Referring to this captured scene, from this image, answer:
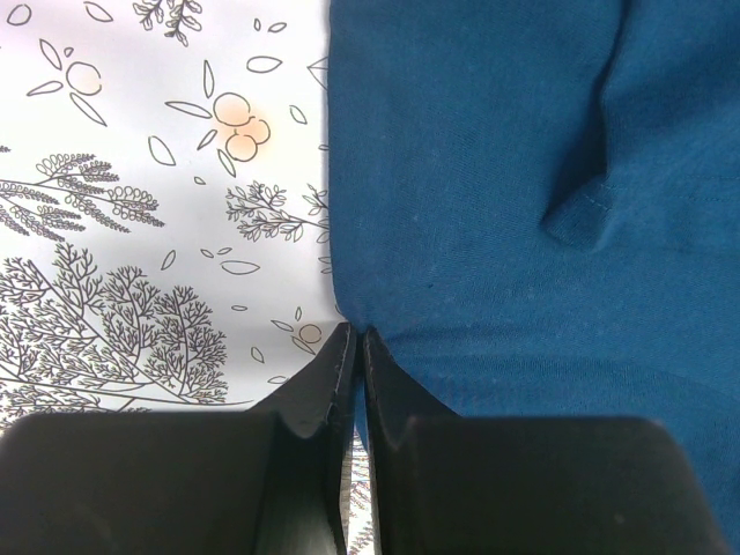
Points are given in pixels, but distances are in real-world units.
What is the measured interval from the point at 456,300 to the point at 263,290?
0.061 meters

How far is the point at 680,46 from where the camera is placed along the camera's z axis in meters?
0.115

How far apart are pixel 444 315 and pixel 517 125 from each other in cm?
6.0

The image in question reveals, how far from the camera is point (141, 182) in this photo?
125mm

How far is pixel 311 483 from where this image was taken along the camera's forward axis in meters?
0.051

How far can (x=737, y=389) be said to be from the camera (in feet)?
0.570

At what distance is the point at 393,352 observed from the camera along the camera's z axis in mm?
151

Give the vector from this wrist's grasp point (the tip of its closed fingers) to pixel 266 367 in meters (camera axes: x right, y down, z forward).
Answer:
(-0.031, 0.011, 0.004)

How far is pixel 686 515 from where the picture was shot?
0.096 feet

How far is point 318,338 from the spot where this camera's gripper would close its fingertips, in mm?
13

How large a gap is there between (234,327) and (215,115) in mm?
65

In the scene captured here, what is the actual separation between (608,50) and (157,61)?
0.381 feet

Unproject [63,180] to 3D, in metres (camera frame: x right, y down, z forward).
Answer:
(-0.081, -0.028, 0.123)

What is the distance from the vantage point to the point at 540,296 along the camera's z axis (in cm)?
14.6

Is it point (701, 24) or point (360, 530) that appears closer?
point (701, 24)

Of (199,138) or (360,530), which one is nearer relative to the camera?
(199,138)

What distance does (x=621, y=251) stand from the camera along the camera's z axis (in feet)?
0.474

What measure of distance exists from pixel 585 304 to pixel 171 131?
0.137 metres

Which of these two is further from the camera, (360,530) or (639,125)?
(360,530)

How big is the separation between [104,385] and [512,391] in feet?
0.464

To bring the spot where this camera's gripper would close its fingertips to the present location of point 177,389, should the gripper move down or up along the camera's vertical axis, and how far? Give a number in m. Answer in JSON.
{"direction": "down", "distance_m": 0.019}

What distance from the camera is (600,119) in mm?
124

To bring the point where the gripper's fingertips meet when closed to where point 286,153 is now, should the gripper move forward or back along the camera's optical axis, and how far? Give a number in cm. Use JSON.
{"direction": "back", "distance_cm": 2.4}

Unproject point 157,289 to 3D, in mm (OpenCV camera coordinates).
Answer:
(-62, 2, 138)

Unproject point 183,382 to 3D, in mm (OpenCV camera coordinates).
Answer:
(-60, 34, 153)
